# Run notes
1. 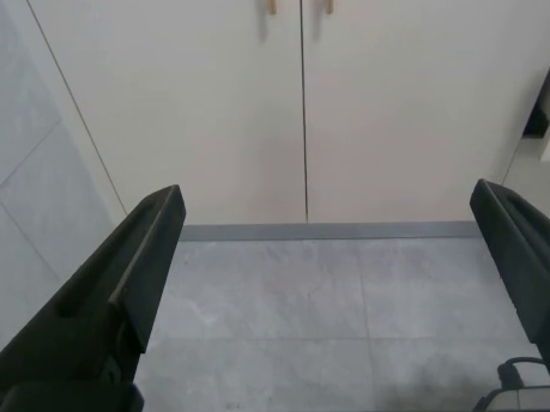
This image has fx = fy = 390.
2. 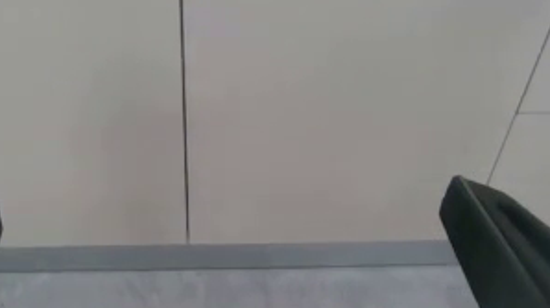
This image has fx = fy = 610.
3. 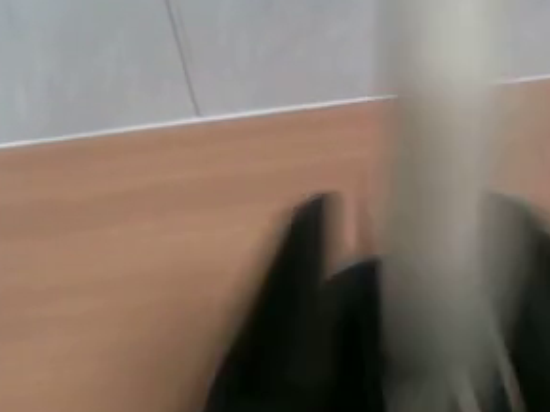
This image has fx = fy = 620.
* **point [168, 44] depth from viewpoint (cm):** 60.3
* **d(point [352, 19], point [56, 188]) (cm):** 30.9
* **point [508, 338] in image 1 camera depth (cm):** 74.6
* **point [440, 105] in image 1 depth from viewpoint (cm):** 66.3
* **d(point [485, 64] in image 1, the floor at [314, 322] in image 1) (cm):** 58.2
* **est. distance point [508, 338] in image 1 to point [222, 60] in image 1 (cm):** 75.8
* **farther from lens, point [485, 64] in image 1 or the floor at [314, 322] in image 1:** floor at [314, 322] in image 1
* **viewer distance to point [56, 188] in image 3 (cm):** 56.9
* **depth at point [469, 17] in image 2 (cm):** 70.9
